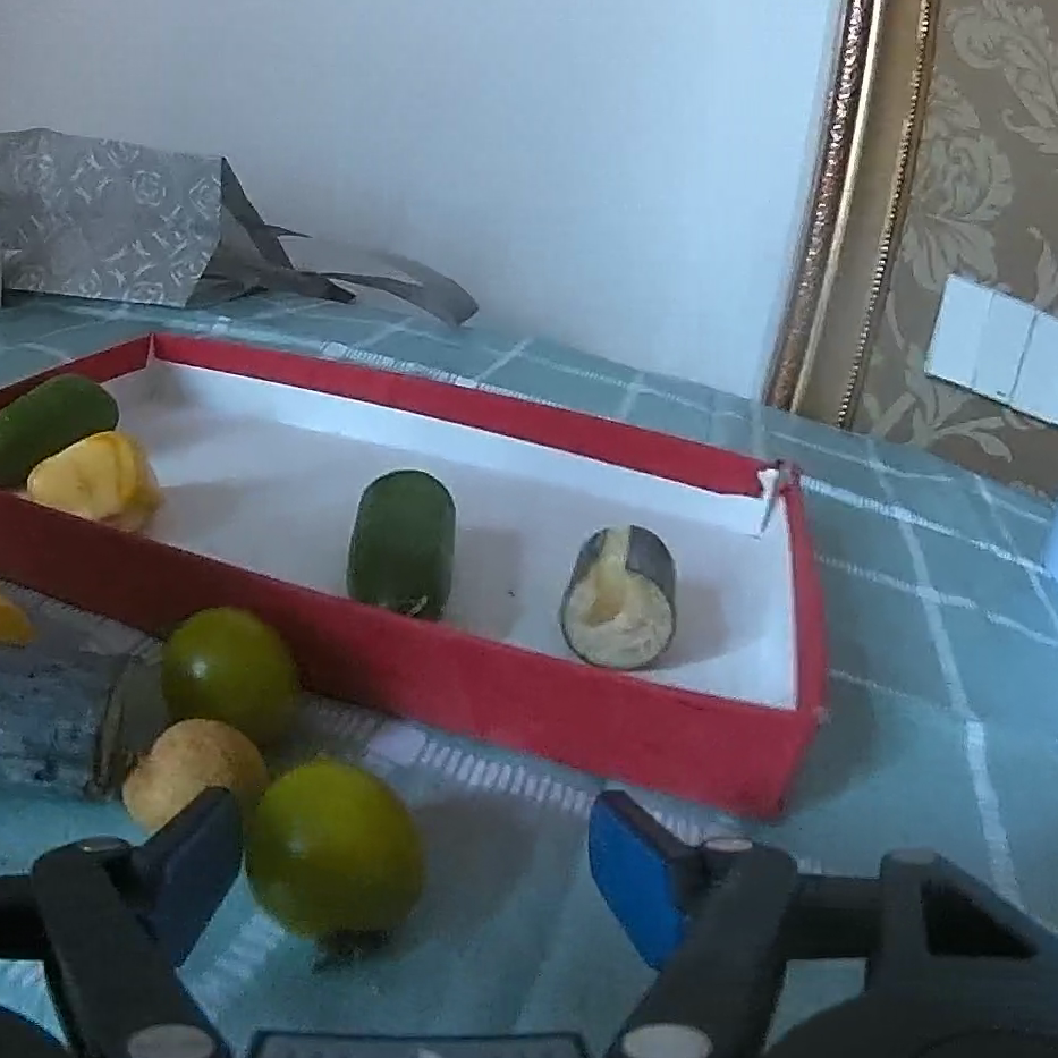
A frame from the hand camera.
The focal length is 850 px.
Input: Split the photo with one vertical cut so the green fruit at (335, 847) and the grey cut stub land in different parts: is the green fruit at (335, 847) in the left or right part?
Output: right
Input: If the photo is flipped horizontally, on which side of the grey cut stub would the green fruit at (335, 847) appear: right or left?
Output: left
